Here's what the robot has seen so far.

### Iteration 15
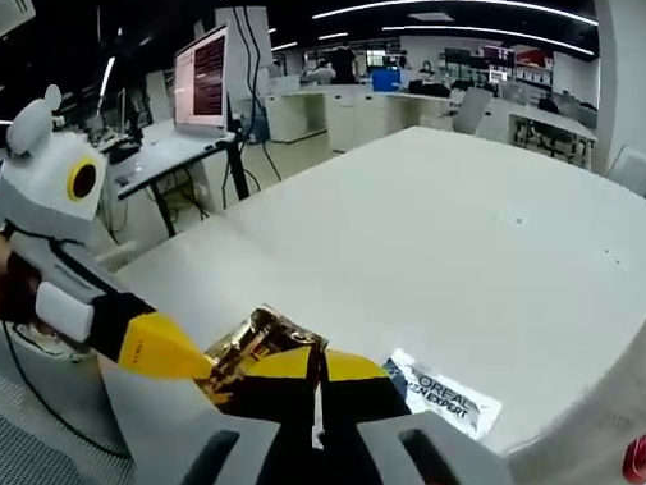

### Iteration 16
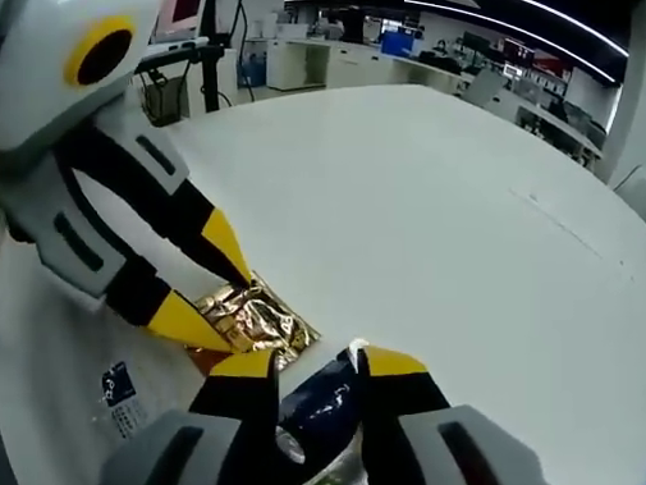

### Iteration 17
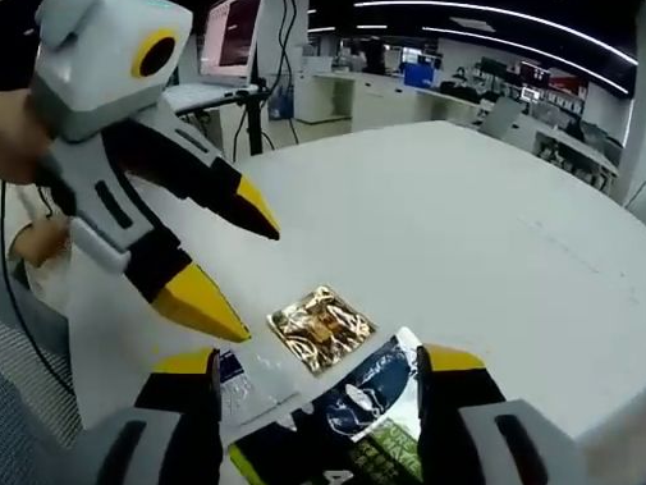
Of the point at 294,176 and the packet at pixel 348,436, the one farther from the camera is the point at 294,176.
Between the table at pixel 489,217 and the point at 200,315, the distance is 0.40 m.
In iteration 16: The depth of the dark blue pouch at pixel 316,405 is 0.11 m.
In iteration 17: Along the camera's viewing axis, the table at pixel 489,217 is 0.35 m out.
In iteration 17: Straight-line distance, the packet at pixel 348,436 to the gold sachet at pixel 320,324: 0.10 m.
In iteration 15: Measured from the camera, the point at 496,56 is 3.24 m away.
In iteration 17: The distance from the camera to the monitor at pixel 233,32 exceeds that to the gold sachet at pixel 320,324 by 0.22 m.
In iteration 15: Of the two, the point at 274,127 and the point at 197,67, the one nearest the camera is the point at 197,67.
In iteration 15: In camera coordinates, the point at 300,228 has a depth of 0.44 m.
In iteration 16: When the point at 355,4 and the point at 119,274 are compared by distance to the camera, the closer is the point at 119,274.
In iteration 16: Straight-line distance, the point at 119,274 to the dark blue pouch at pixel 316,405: 0.10 m.
